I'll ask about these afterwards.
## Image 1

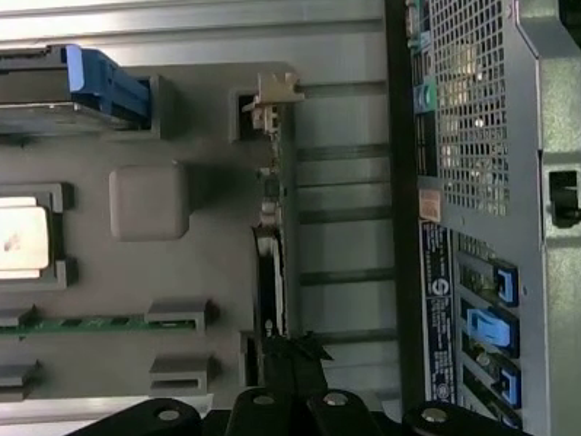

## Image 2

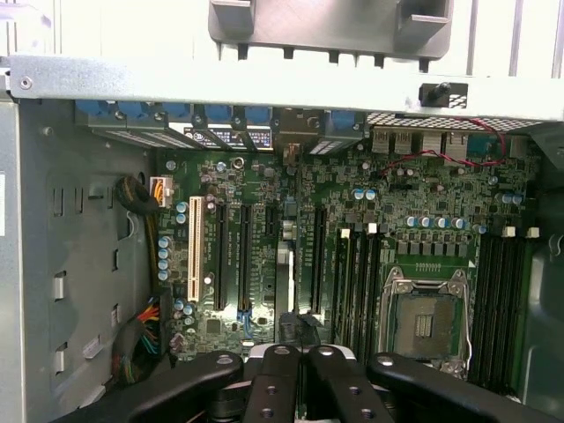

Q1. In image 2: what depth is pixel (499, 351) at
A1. 30.3 centimetres

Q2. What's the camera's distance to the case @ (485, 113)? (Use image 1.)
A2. 24.6 centimetres

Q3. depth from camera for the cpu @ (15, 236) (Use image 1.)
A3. 33.7 centimetres

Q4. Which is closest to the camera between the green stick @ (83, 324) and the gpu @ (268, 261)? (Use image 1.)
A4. the gpu

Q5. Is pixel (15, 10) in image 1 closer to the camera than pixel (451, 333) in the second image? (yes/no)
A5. no

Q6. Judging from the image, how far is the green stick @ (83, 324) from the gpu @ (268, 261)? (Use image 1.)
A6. 13.5 centimetres

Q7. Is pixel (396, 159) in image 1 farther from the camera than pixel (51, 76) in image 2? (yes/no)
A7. yes

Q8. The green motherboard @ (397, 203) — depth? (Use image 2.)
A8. 29.2 centimetres

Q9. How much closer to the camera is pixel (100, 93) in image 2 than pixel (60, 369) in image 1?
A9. 22.6 centimetres

